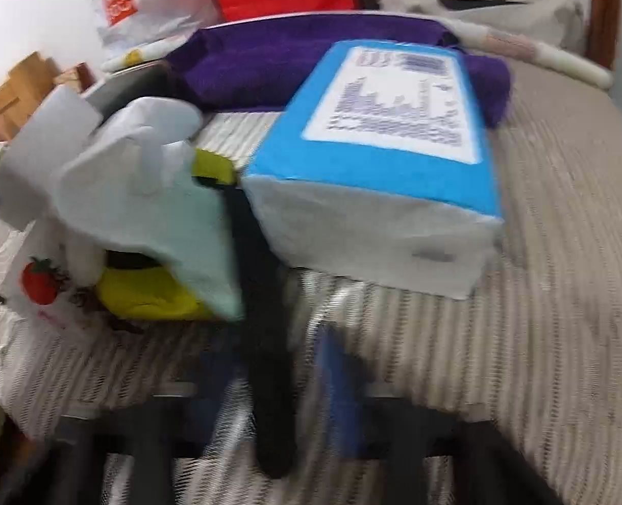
depth reading for point (484, 61): 174 millimetres
point (331, 251) z-depth: 128 millimetres
point (289, 392) distance to camera: 112 millimetres
